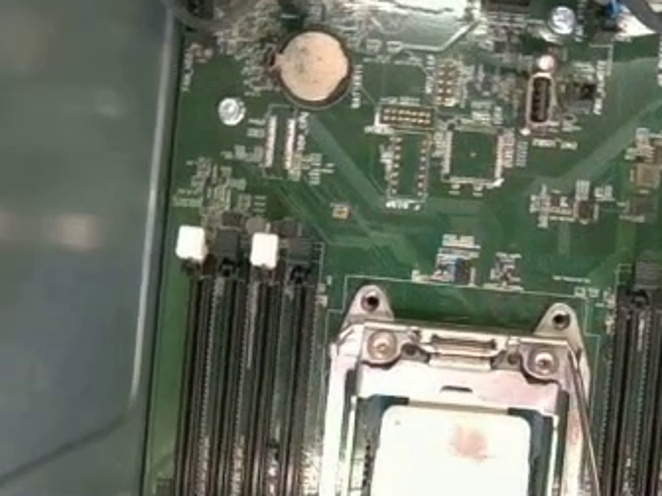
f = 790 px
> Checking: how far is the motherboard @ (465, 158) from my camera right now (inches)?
9
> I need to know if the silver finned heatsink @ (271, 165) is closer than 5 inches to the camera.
Can't see any silver finned heatsink.
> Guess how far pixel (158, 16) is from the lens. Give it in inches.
9
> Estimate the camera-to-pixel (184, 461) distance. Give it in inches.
9
